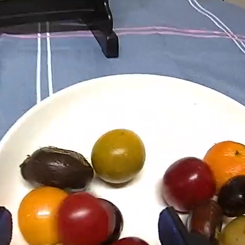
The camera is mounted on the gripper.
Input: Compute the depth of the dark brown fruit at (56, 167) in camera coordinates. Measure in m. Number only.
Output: 0.169
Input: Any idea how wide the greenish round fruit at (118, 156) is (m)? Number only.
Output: 0.038
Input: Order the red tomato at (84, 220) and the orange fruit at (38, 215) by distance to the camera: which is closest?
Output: red tomato
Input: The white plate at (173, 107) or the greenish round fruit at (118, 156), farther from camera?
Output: white plate
